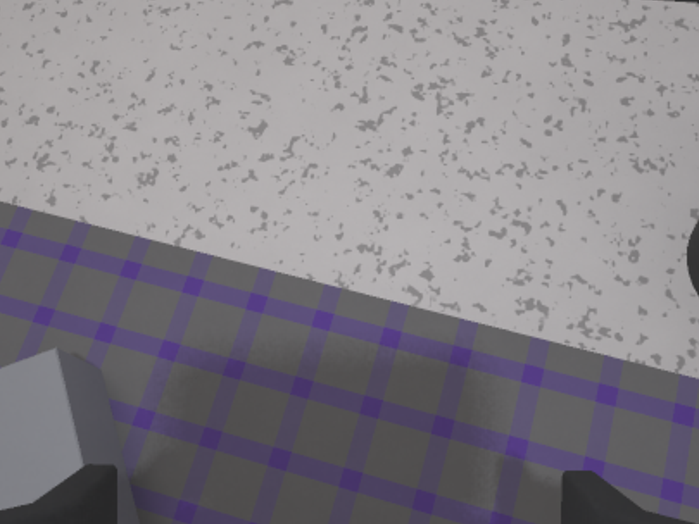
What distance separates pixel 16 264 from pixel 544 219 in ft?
0.793

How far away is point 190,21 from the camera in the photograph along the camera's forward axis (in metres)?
0.383

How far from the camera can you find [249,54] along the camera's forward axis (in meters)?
0.373

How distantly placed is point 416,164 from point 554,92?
75mm

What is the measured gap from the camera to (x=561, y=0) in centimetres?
36.8

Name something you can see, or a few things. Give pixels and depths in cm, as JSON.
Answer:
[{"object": "block", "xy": [23, 450], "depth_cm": 26.7}]

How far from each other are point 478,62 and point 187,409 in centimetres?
21.2

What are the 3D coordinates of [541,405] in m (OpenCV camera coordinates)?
(0.078, 0.059, 0.300)

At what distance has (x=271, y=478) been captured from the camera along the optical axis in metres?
0.299

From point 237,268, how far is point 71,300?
7.6 cm

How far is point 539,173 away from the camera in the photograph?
338 millimetres

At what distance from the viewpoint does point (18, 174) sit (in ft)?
1.181

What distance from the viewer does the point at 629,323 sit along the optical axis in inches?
12.24

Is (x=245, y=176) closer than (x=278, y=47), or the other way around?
(x=245, y=176)

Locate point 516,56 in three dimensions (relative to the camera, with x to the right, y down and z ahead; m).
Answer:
(0.081, -0.100, 0.360)

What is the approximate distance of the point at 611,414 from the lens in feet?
0.974
